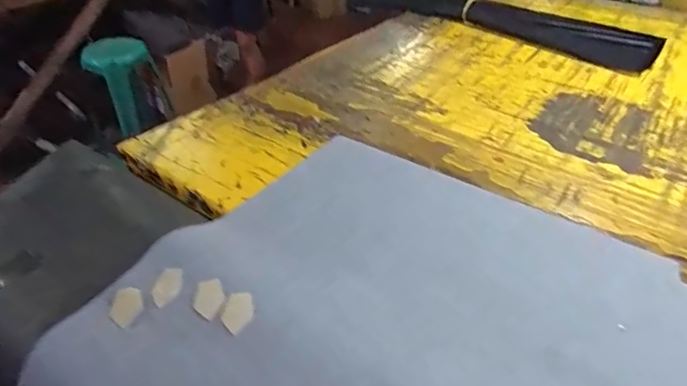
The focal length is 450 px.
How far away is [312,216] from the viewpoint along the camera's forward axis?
29.07 inches

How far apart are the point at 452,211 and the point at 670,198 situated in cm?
45.1

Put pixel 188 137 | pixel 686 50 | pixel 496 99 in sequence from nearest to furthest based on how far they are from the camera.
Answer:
1. pixel 188 137
2. pixel 496 99
3. pixel 686 50

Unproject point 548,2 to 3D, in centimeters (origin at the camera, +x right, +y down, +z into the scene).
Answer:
(83.1, -77.2, 182.6)

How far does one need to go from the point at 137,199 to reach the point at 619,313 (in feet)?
2.65

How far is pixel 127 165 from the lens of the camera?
96.7cm

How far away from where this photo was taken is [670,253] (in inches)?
29.05

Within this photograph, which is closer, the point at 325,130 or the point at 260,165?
the point at 260,165

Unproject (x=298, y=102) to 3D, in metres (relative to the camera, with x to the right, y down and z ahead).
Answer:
(-0.114, -0.228, 1.136)

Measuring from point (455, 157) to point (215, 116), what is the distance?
0.57m

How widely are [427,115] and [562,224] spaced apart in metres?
0.46

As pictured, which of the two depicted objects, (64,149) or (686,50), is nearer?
(64,149)

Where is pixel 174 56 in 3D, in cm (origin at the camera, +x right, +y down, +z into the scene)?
(-98.1, -79.1, 260.8)

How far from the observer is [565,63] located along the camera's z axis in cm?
132.3

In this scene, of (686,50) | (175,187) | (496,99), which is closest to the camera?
(175,187)

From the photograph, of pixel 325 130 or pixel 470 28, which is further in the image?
pixel 470 28

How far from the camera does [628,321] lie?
630 millimetres

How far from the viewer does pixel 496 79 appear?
1.25 meters

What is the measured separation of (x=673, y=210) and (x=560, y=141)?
26.0 cm

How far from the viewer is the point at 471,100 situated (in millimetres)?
1129

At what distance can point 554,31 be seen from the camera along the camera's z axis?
1.42 m

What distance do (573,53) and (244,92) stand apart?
1015 millimetres

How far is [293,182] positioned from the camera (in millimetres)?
819
